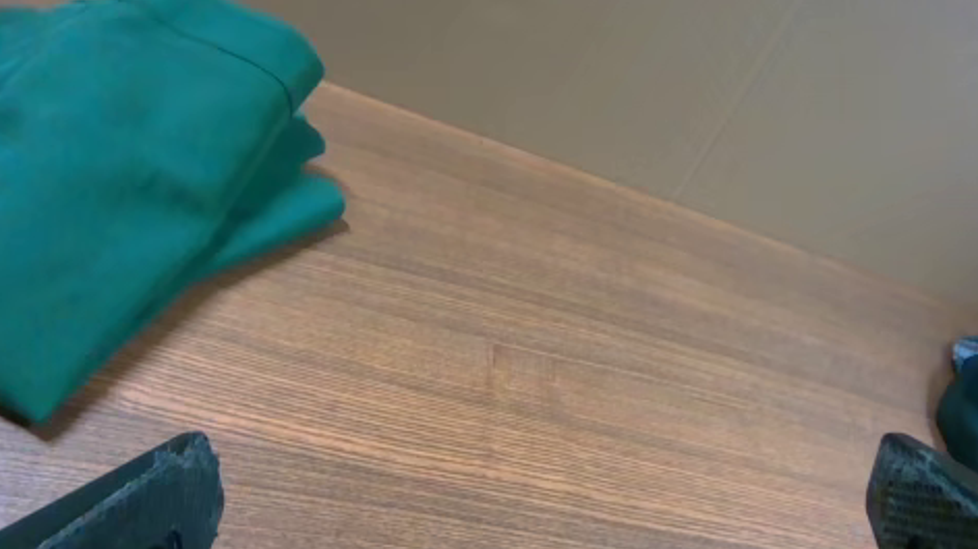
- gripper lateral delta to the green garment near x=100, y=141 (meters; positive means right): -0.200
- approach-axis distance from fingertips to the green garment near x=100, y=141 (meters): 0.213
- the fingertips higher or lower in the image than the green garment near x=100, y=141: lower
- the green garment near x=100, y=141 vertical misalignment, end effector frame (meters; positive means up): -0.024
